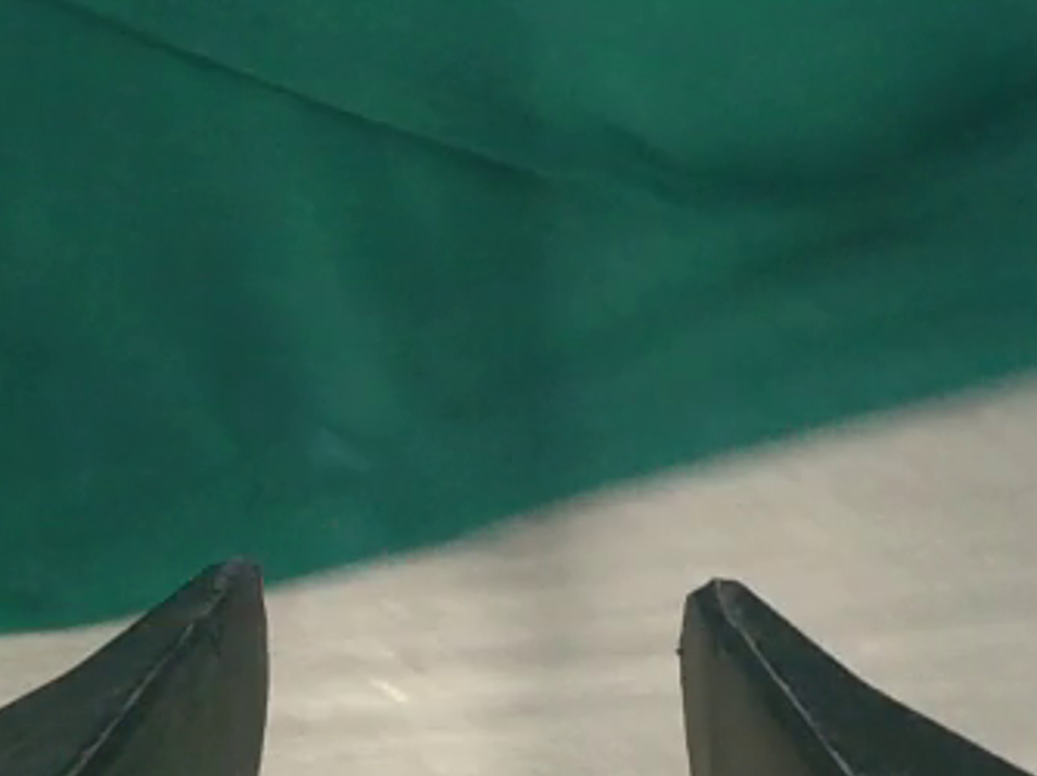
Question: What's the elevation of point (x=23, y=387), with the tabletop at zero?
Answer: 0.0 cm

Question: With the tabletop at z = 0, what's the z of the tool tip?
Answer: 12.0 cm

